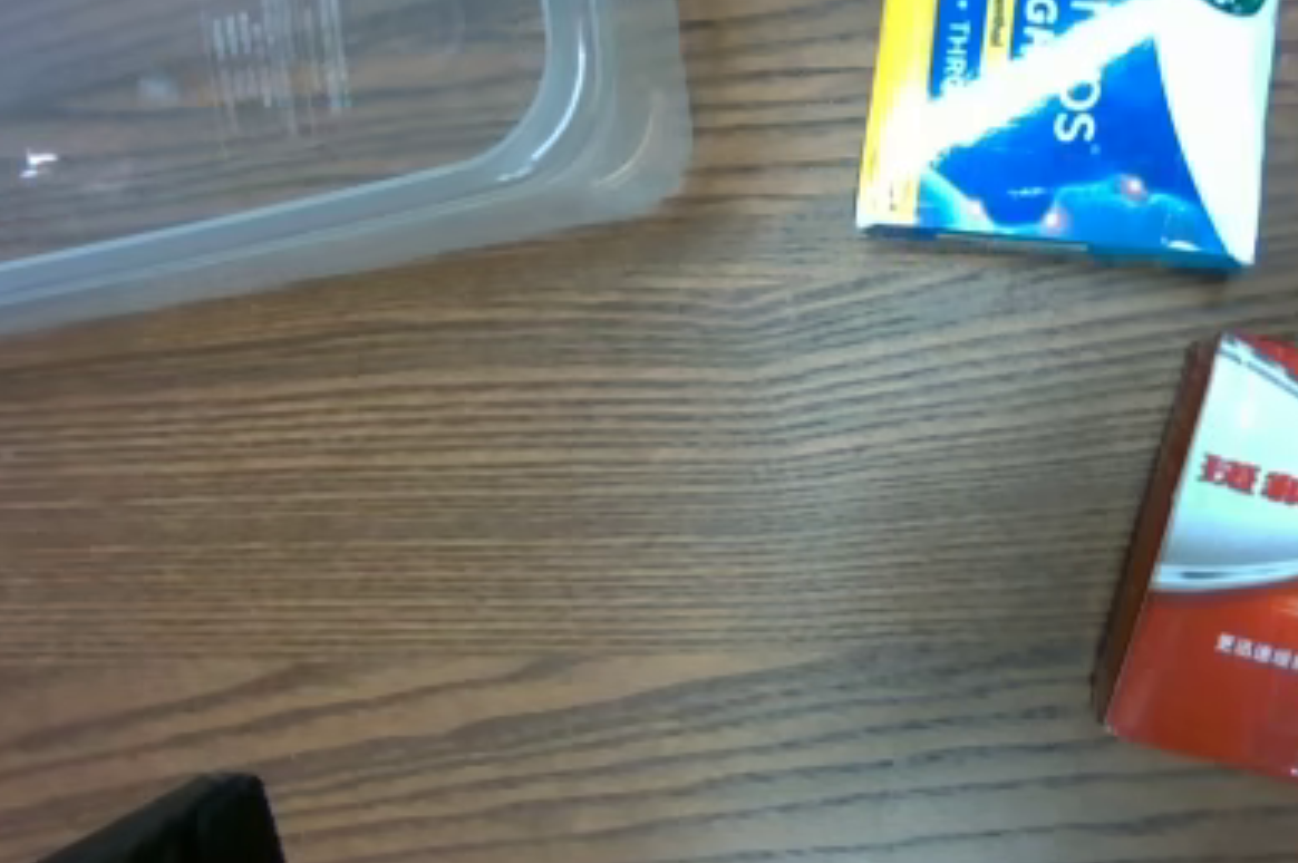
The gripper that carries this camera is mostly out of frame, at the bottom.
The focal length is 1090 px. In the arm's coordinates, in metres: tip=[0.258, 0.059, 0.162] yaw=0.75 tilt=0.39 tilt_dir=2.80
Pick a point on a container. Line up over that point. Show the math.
Container: at (245, 61)
Where the gripper would land: (913, 522)
Gap right in the image ≈ -0.180 m
Gap up in the image ≈ 0.119 m
Image right, in the arm's axes = (cos(yaw), sin(yaw)) = (cos(0.75), sin(0.75)) = (0.732, 0.682)
Image up, in the arm's axes = (-sin(yaw), cos(yaw)) = (-0.682, 0.732)
Move = gap right × image right + gap up × image up = -0.180 × (0.732, 0.682) + 0.119 × (-0.682, 0.732) = (-0.213, -0.036) m
Goal = tip + move = (0.258, 0.059) + (-0.213, -0.036) = (0.045, 0.023) m
Distance to move = √((-0.213)² + (-0.036)²) = 0.216 m
Lined up before moving (within 0.02 m)? 0.216 ≥ 0.02, so no
